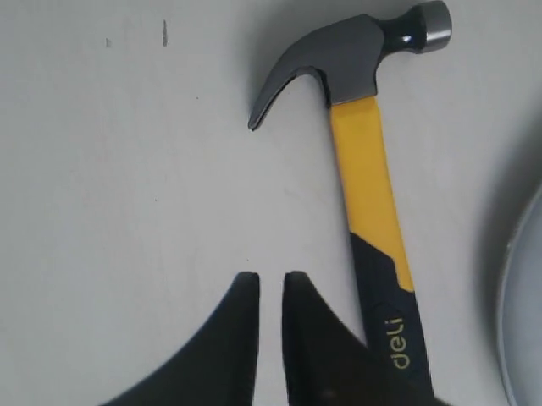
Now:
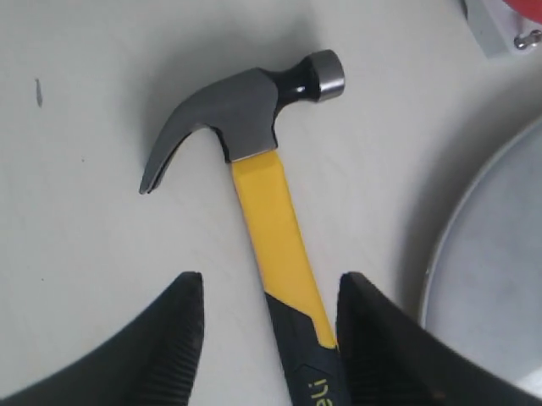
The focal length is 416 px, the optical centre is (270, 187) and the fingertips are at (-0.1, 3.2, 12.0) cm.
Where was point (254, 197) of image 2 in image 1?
[349, 140]
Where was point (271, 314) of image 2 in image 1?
[354, 252]
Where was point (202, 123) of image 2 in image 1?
[309, 66]
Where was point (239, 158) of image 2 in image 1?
[339, 102]
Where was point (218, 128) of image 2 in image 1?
[322, 71]
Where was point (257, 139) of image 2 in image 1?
[358, 84]
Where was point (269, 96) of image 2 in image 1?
[375, 42]
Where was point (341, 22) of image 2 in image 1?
out of view
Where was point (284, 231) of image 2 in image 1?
[375, 174]
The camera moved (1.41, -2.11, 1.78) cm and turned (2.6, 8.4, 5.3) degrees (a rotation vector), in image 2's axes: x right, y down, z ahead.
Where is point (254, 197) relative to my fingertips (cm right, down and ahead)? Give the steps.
Match in image 1: (349, 140)
Lens distortion: small
Without the rotation = (349, 140) rotated by (-2.6, -8.4, -5.3) degrees = (283, 155)
Shift in y = 155 - 197 = -42 px
Pixels from centre = 155 - 187 = -32 px
Depth = (focal length * move down - pixels from centre * move ahead) / shift = (416 * (-2.11) - (-32) * 1.78) / (-42) = (-877.76 - (-56.96)) / (-42) = -820.8 / (-42) = 19.5 cm
Right of the camera = (x - centre x) * depth / focal length = (254 - 270) * 19.5 / 416 = -0.8 cm
Down from the camera = (y - centre y) * depth / focal length = (197 - 187) * 19.5 / 416 = 0.5 cm
Offset = (right, down, depth) - fingertips = (-0.8, 0.5, 19.5) - (-0.1, 3.2, 12.0) = (-0.7, -2.7, 7.5) cm
Would closing now pinch that exact spot? no
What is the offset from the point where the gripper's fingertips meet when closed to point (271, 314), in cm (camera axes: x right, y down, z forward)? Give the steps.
Match in image 1: (354, 252)
Lens distortion: small
Without the rotation = (354, 252) rotated by (-2.6, -8.4, -5.3) degrees = (299, 265)
Shift in y = 265 - 314 = -49 px
Pixels from centre = 265 - 187 = 78 px
Depth = (focal length * move down - pixels from centre * move ahead) / shift = (416 * (-2.11) - 78 * 1.78) / (-49) = (-877.76 - 138.84) / (-49) = -1016.6 / (-49) = 20.7 cm
Right of the camera = (x - centre x) * depth / focal length = (271 - 270) * 20.7 / 416 = 0.0 cm
Down from the camera = (y - centre y) * depth / focal length = (314 - 187) * 20.7 / 416 = 6.3 cm
Offset = (right, down, depth) - fingertips = (0.0, 6.3, 20.7) - (-0.1, 3.2, 12.0) = (0.1, 3.1, 8.7) cm
Would closing now pinch that exact spot? no
